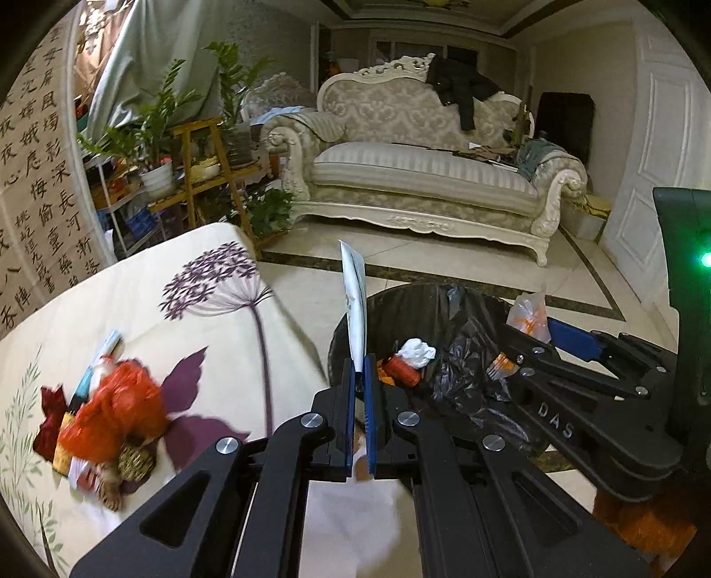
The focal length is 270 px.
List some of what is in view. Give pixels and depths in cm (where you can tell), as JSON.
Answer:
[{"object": "floral tablecloth", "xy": [213, 338], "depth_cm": 18.9}, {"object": "cream sofa", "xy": [422, 169], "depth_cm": 125.6}, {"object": "white door", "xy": [658, 156]}, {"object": "orange bag", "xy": [116, 414]}, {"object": "black-lined trash bin", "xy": [462, 311], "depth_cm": 36.2}, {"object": "calligraphy screen", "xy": [40, 178]}]

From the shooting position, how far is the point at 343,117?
5.486 feet

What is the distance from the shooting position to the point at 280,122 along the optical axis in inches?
48.72

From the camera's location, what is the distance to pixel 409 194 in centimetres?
135.4

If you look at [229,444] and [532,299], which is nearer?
[229,444]

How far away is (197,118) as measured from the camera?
1086 millimetres

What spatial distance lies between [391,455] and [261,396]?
0.12 m

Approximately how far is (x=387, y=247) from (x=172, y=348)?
1.38 metres

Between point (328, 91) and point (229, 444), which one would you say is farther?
point (328, 91)

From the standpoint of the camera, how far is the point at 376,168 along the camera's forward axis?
128.3 cm

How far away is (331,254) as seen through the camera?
4.647ft

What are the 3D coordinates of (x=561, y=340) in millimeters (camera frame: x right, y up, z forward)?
(139, -28, 148)

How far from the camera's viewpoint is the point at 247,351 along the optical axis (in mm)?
182

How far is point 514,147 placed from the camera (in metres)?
1.41

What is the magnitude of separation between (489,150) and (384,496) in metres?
1.72

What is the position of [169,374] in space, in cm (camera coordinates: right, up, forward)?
(-14.1, -5.6, 16.2)

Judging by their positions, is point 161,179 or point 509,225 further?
point 509,225

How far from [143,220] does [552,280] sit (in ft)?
7.45
